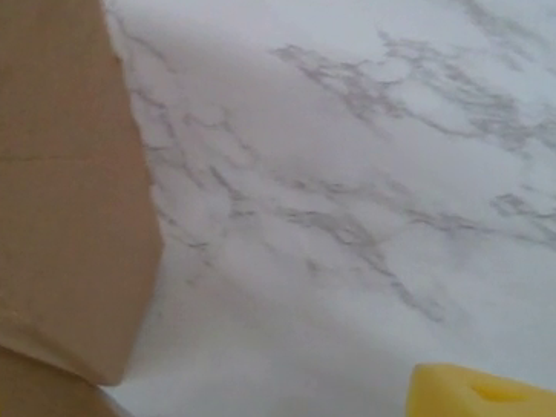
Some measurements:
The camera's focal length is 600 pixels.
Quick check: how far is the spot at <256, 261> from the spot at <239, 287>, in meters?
0.012 m.
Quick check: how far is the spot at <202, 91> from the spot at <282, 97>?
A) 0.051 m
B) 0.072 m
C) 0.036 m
C
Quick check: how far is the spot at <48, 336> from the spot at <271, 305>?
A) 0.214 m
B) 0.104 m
B
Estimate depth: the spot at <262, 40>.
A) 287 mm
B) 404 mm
A
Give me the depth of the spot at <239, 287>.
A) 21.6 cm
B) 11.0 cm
A
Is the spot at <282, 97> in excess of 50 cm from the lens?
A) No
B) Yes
A
